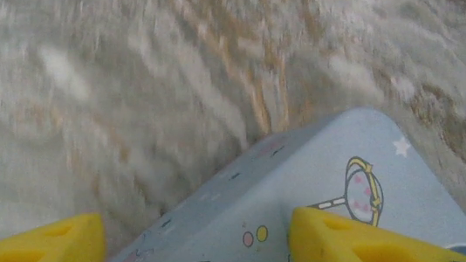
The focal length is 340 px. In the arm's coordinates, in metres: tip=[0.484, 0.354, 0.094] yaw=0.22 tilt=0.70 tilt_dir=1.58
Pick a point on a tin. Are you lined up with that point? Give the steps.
Tin: pixel (297, 195)
Going straight down, the gripper lands at: (195, 226)
Error right in the image ≈ 0.031 m
Error up in the image ≈ 0.009 m
Image right, in the arm's axes = (cos(yaw), sin(yaw)) = (cos(0.22), sin(0.22)) = (0.976, 0.218)
Image up, in the arm's axes = (-sin(yaw), cos(yaw)) = (-0.218, 0.976)
Move = error right * image right + error up * image up = 0.031 * (0.976, 0.218) + 0.009 * (-0.218, 0.976) = (0.028, 0.016) m
New position = tip + move = (0.484, 0.354) + (0.028, 0.016) = (0.512, 0.370) m
Length of the move = sqrt(0.028^2 + 0.016^2) = 0.032 m
Lined up (within 0.02 m)? 0.032 >= 0.02, so no
